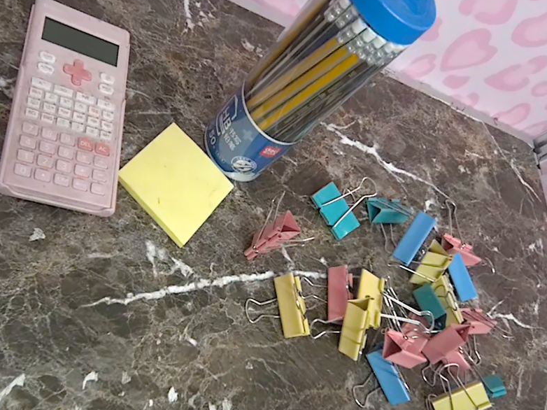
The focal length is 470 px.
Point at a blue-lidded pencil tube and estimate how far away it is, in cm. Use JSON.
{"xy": [370, 12], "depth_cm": 27.7}
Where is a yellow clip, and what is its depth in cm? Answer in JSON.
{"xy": [286, 283], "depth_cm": 41.7}
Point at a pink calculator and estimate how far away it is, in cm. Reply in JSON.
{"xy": [67, 114], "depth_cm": 35.5}
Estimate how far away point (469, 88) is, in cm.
72.4
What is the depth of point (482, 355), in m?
0.551
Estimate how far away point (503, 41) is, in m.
0.642
